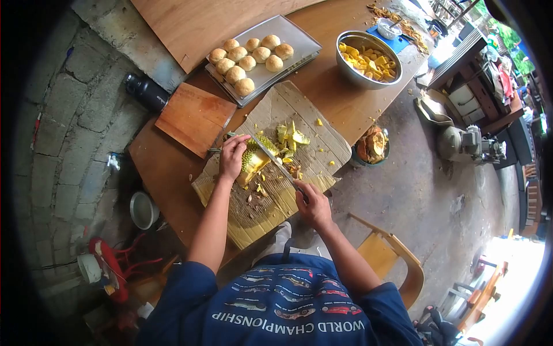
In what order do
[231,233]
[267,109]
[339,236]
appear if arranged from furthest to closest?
1. [267,109]
2. [231,233]
3. [339,236]

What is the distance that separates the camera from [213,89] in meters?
0.72

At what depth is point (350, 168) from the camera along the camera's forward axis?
1.48 meters

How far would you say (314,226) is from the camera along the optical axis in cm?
46.1

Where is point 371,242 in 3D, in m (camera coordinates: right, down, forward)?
(0.542, 0.430, 0.956)

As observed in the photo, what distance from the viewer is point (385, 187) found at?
1485 mm

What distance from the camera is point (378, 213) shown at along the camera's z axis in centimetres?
145.7

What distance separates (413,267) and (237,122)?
1206mm

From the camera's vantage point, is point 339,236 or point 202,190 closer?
point 339,236

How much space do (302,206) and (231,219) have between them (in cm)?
30.7

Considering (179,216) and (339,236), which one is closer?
(339,236)

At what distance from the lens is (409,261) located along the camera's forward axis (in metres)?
0.75

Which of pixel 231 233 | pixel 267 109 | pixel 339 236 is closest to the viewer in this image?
pixel 339 236

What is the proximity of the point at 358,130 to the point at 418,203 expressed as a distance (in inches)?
56.87

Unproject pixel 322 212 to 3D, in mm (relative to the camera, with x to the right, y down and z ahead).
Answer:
(101, 101, 452)

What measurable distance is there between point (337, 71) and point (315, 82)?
12.7cm

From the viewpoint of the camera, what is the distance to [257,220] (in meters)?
0.66

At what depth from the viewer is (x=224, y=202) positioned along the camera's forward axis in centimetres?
45.1

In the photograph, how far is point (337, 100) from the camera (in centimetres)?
71.4

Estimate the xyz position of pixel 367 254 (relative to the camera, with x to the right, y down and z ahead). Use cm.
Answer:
(55.0, 53.5, 99.6)

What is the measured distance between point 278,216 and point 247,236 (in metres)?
0.14

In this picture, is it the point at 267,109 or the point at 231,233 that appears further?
the point at 267,109

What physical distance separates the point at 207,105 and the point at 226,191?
1.464ft
